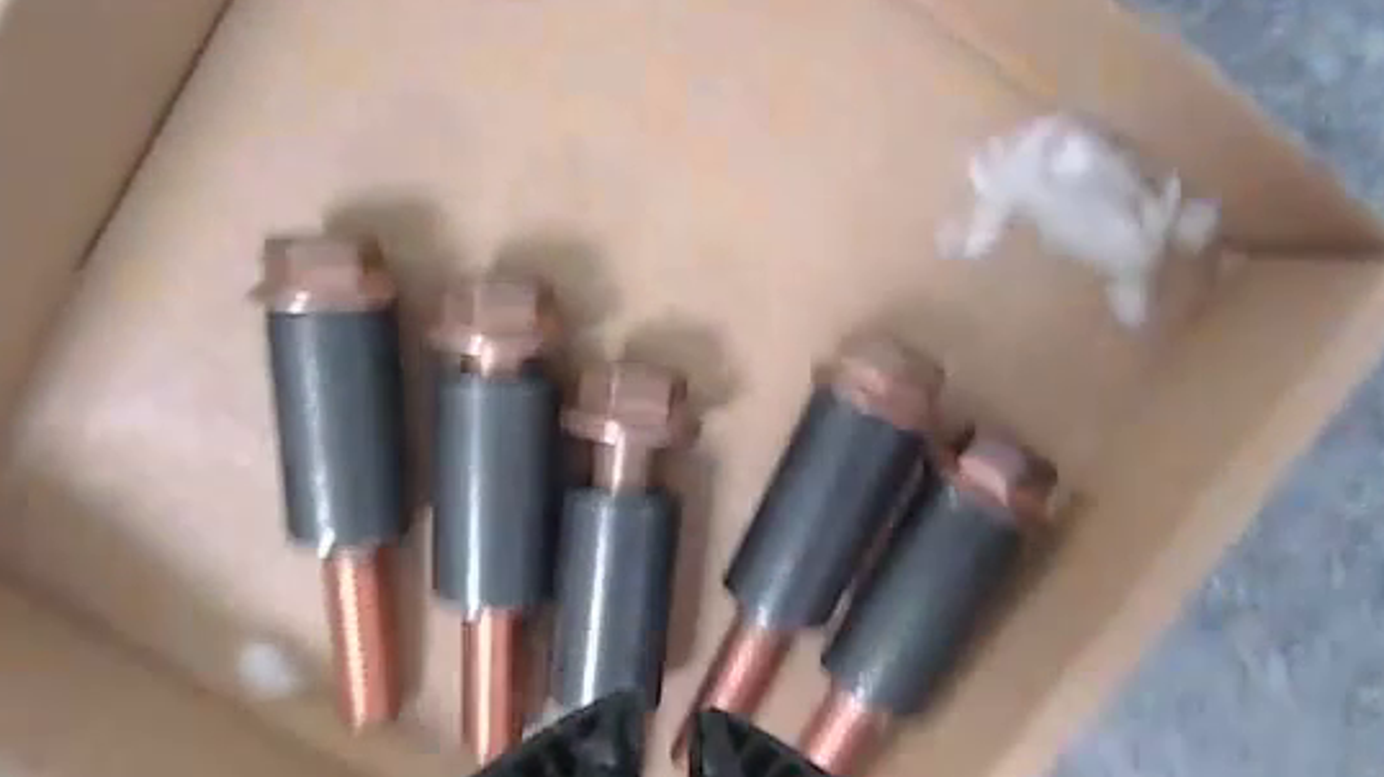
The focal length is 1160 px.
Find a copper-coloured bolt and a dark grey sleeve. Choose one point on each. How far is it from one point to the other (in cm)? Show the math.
Copper-coloured bolt: at (366, 641), depth ~ 17.8 cm
Dark grey sleeve: at (330, 433), depth ~ 16.5 cm
Offset in the image plane ~ 3.1 cm
Depth offset = 17.8 - 16.5 = 1.3 cm
Total distance = sqrt(offset in the image plane**2 + depth offset**2) = sqrt(3.1**2 + 1.3**2) = 3.4 cm
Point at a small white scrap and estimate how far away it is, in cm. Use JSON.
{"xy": [1074, 189], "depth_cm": 16.3}
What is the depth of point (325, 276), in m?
0.16
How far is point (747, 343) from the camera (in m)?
0.18
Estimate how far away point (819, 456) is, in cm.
16.7
